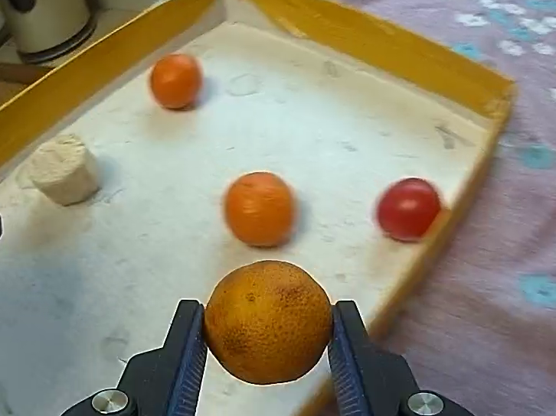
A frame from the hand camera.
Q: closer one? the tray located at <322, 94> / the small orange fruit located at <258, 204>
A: small orange fruit
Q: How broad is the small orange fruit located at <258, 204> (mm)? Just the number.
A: 32
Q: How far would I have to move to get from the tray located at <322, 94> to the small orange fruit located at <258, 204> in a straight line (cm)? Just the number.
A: 11.2
